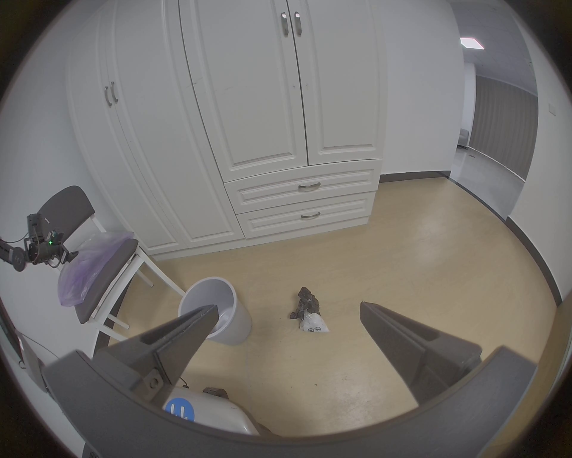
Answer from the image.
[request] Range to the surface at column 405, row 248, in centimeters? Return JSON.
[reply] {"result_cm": 76.8}
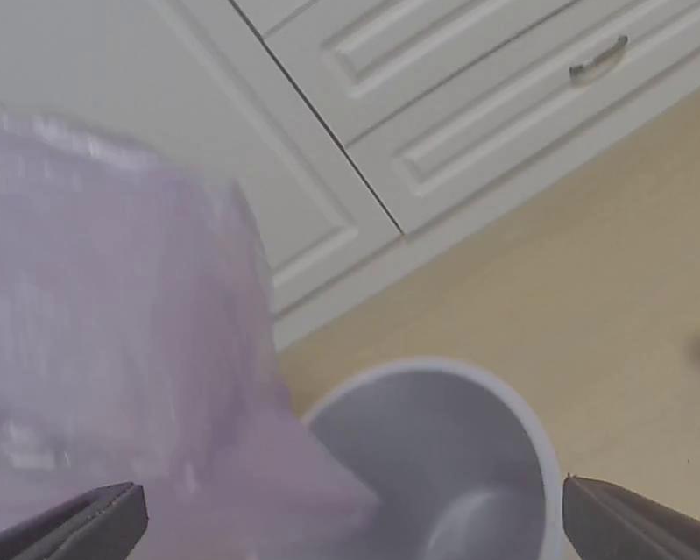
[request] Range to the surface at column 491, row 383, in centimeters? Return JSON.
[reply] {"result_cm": 28.4}
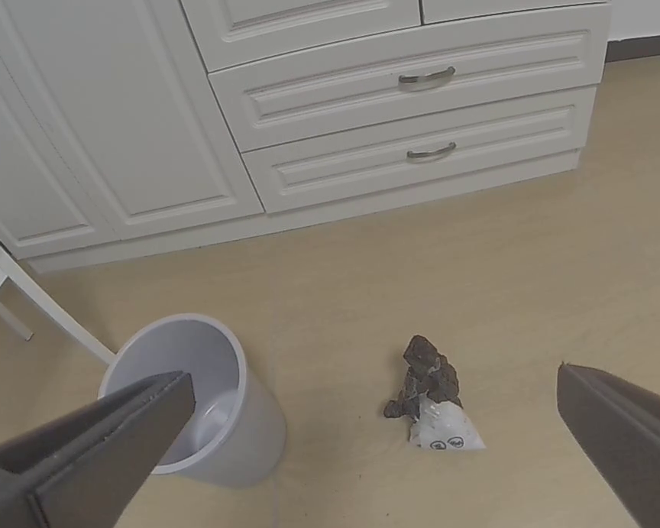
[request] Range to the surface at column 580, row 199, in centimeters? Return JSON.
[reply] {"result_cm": 83.4}
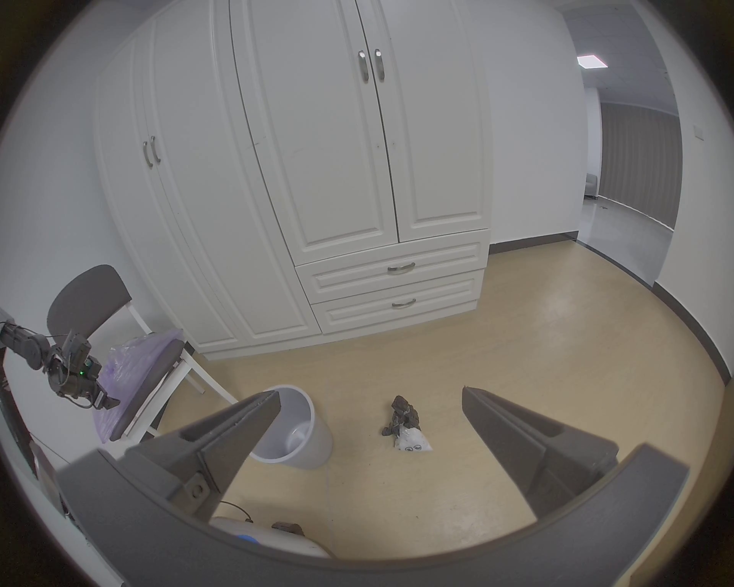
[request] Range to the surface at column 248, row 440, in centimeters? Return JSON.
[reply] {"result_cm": 6.2}
